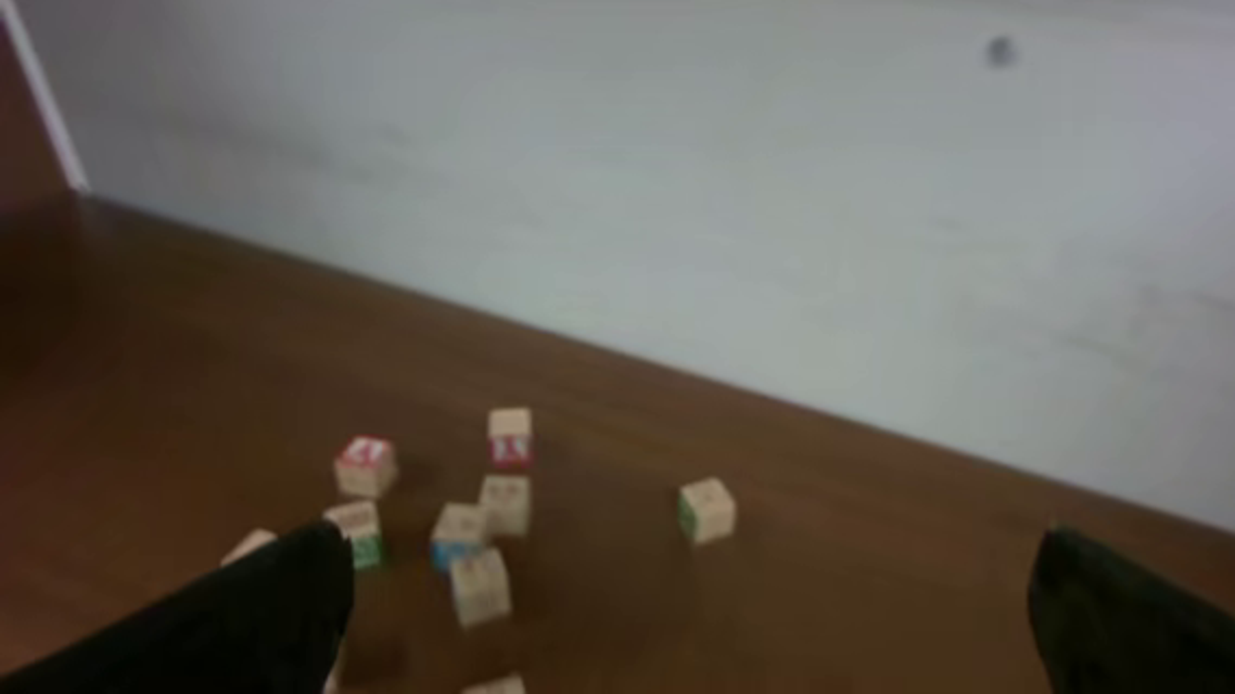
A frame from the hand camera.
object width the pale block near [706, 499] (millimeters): 41
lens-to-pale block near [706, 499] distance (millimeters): 506
